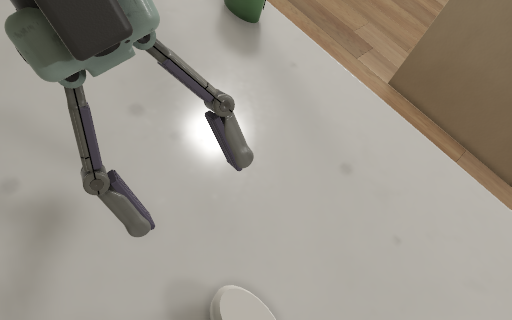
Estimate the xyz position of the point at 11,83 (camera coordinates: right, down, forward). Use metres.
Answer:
(-0.209, -0.065, 0.318)

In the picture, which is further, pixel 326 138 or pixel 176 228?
pixel 326 138

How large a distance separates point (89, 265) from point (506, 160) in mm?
1669

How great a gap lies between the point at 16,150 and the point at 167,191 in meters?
0.12

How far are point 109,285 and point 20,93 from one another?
184 mm

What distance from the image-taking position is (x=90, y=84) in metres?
0.33

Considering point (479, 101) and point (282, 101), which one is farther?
point (479, 101)

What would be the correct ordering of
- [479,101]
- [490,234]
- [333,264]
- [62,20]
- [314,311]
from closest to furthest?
[62,20]
[314,311]
[333,264]
[490,234]
[479,101]

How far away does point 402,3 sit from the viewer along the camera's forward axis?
2084 millimetres

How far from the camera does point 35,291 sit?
242mm

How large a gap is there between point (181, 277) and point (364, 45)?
70.10 inches

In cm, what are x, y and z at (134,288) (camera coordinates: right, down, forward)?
(-8.3, 8.8, 25.5)

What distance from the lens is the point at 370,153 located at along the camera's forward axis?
0.36 metres

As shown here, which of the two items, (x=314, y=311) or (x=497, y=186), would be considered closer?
(x=314, y=311)

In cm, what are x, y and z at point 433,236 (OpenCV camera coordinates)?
(15.6, 6.7, 32.6)

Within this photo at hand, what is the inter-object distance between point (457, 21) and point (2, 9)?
144.4cm

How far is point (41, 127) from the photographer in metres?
0.30

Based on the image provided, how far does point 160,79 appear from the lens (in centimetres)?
35.4

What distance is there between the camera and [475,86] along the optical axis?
1430 mm

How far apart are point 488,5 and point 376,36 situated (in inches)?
25.59

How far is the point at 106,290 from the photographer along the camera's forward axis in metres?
0.25

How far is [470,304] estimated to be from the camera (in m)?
0.30

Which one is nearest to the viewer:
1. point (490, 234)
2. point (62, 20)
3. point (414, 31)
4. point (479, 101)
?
point (62, 20)
